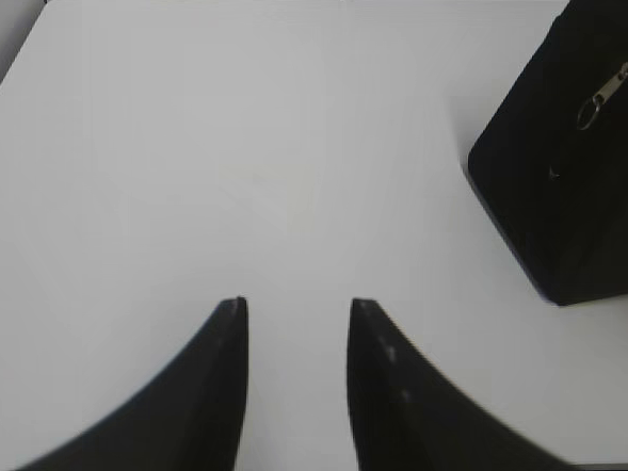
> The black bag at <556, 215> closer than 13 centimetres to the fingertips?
No
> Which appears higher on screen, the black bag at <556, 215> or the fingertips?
The black bag at <556, 215>
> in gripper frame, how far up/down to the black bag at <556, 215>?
Down: 6.4 centimetres
